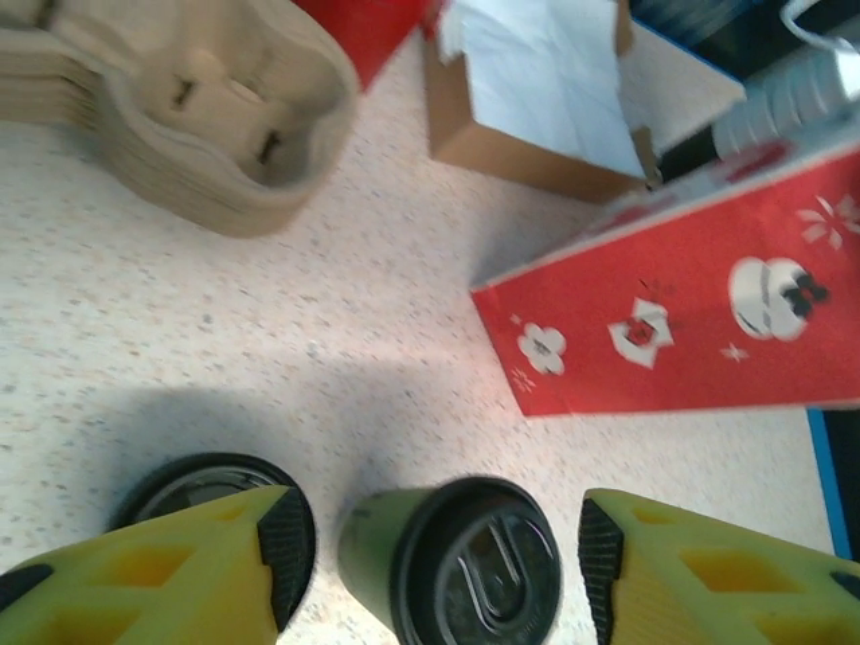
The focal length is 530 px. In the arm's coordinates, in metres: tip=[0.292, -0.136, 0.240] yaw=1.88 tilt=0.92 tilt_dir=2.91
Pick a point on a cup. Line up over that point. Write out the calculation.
Cup: pixel (454, 563)
Going straight down, the gripper lands at: (222, 484)
Gap right in the image ≈ 0.079 m
Gap up in the image ≈ -0.028 m
Image right, in the arm's axes = (cos(yaw), sin(yaw)) = (cos(1.88), sin(1.88)) = (-0.304, 0.953)
Image up, in the arm's axes = (-sin(yaw), cos(yaw)) = (-0.953, -0.304)
Move = gap right × image right + gap up × image up = 0.079 × (-0.304, 0.953) + (-0.028) × (-0.953, -0.304) = (0.003, 0.084) m
Goal = tip + move = (0.292, -0.136) + (0.003, 0.084) = (0.295, -0.052) m
Distance to move = √(0.003² + 0.084²) = 0.084 m
Already lined up (within 0.02 m)? 0.084 ≥ 0.02, so no
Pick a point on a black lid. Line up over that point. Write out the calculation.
Black lid: pixel (485, 570)
Going straight down, the gripper lands at: (222, 484)
Gap right in the image ≈ 0.098 m
Gap up in the image ≈ -0.033 m
Image right, in the arm's axes = (cos(yaw), sin(yaw)) = (cos(1.88), sin(1.88)) = (-0.304, 0.953)
Image up, in the arm's axes = (-sin(yaw), cos(yaw)) = (-0.953, -0.304)
Move = gap right × image right + gap up × image up = 0.098 × (-0.304, 0.953) + (-0.033) × (-0.953, -0.304) = (0.002, 0.103) m
Goal = tip + move = (0.292, -0.136) + (0.002, 0.103) = (0.294, -0.033) m
Distance to move = √(0.002² + 0.103²) = 0.103 m
Already lined up (within 0.02 m)? 0.103 ≥ 0.02, so no
